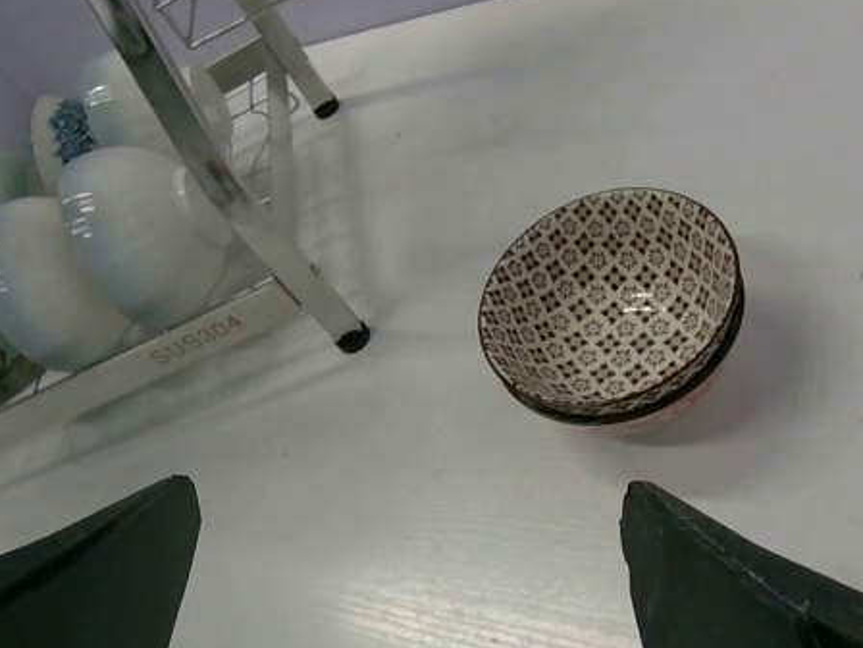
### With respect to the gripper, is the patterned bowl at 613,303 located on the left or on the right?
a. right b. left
a

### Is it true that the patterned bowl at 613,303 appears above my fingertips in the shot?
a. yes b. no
a

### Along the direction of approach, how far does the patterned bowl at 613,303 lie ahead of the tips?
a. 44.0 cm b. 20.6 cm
b

